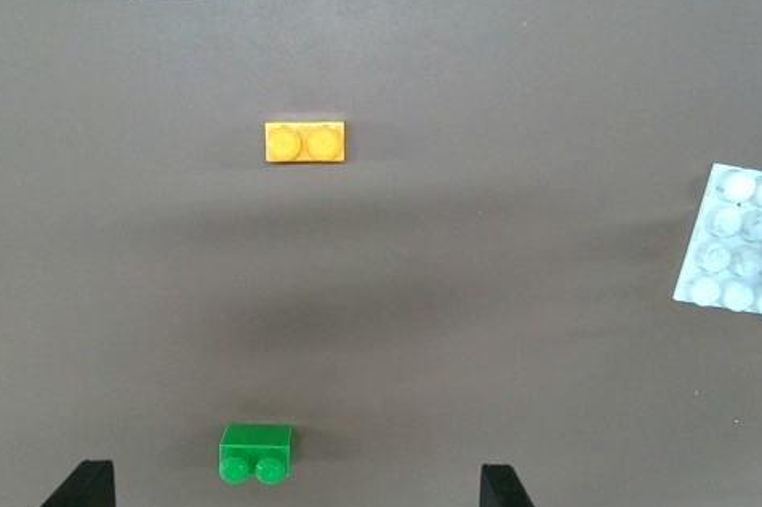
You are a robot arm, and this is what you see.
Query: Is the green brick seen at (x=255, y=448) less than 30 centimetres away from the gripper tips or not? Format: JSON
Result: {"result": false}
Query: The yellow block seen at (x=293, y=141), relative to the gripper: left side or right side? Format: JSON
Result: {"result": "left"}
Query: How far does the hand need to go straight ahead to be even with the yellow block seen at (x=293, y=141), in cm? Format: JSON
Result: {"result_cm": 33.2}
